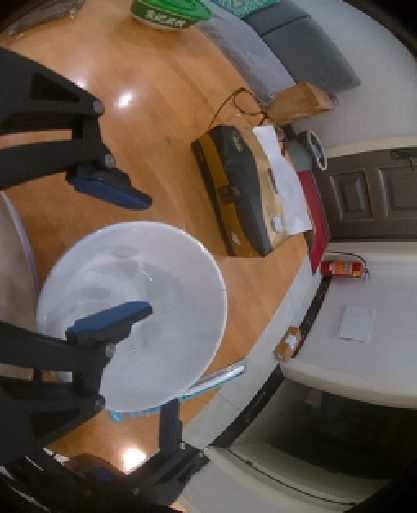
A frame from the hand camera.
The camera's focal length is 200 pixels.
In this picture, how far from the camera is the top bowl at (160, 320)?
Approx. 15.2 cm
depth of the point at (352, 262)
Approx. 135.4 cm
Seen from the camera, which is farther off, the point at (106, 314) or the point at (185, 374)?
The point at (185, 374)
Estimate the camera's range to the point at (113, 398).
Approx. 9.0 cm
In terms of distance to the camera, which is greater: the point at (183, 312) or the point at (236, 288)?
The point at (236, 288)
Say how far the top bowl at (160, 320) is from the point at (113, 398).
Approx. 7.5 cm
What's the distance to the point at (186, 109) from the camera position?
Approx. 21.8 cm
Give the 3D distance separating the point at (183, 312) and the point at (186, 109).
Approx. 25.8 cm
